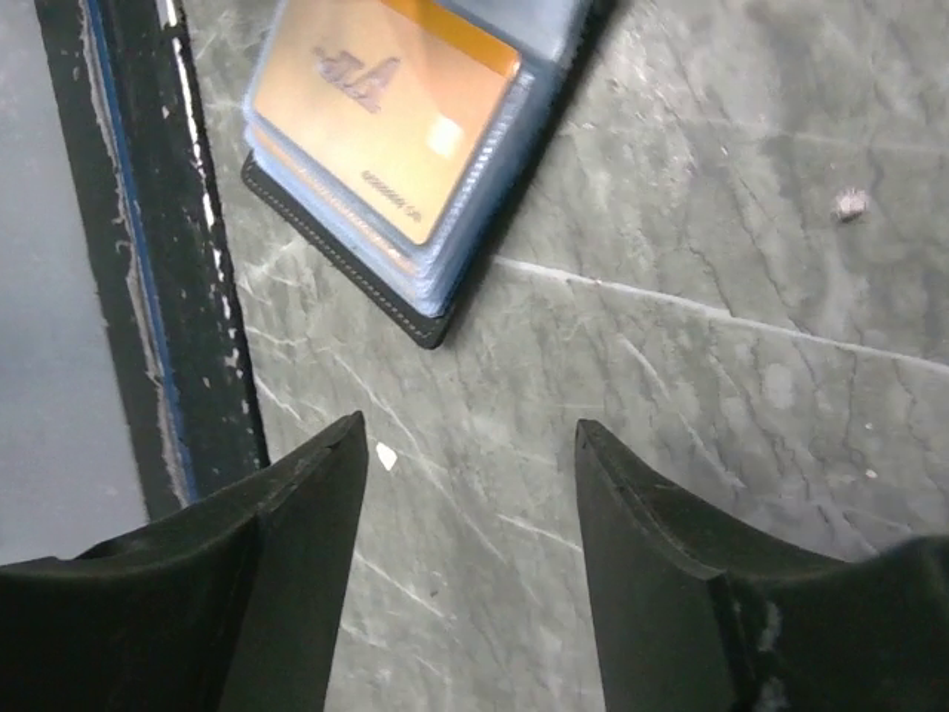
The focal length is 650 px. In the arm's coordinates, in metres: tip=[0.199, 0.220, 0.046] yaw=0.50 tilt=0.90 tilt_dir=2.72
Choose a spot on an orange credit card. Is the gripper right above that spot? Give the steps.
Orange credit card: at (386, 74)
Where the gripper would land: (556, 399)
Error right in the picture: about -0.043 m
Error up in the picture: about 0.087 m
Picture right, in the arm's axes = (cos(yaw), sin(yaw)) = (cos(0.50), sin(0.50)) = (0.878, 0.479)
Picture up, in the arm's axes = (-sin(yaw), cos(yaw)) = (-0.479, 0.878)
Move = error right * picture right + error up * picture up = -0.043 * (0.878, 0.479) + 0.087 * (-0.479, 0.878) = (-0.079, 0.056) m
New position = tip + move = (0.199, 0.220) + (-0.079, 0.056) = (0.120, 0.276) m
Distance to move = sqrt((-0.079)^2 + 0.056^2) = 0.097 m
Lined up (within 0.02 m)? 0.097 >= 0.02, so no
